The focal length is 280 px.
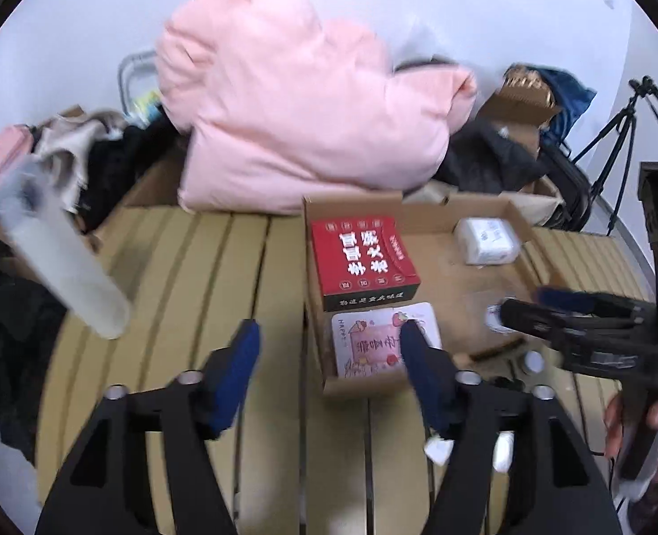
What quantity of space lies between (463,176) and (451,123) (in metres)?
0.100

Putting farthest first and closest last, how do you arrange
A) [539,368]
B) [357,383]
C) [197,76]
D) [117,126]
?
[117,126] > [197,76] > [539,368] > [357,383]

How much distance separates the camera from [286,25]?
0.258 metres

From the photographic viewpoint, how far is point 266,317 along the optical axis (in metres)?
0.288

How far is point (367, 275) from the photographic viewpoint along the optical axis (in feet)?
0.929

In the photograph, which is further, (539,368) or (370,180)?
(370,180)

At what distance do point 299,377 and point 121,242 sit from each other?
13.49 inches

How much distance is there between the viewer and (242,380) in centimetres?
9.3

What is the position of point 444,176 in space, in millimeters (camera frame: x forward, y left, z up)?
(424, -199, 153)

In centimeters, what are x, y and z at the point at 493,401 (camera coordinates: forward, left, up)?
(6.5, -5.0, -4.1)

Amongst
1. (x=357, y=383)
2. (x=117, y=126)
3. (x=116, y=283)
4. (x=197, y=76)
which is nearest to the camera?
(x=357, y=383)

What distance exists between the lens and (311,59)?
0.266 metres

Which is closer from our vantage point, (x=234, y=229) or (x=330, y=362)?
(x=330, y=362)

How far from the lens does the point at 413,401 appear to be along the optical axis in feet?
0.776

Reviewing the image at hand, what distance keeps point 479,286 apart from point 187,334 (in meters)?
0.357

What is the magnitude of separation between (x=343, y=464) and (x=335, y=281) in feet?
0.585

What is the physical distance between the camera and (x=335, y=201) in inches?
12.33

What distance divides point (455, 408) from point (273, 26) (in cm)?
41.5

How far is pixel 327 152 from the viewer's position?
307mm

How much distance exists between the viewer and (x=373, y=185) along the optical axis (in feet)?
1.168

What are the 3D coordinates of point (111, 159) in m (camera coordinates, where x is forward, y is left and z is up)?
(0.373, 0.420, 0.201)

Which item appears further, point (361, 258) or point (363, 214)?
point (363, 214)

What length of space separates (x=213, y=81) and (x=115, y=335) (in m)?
0.338
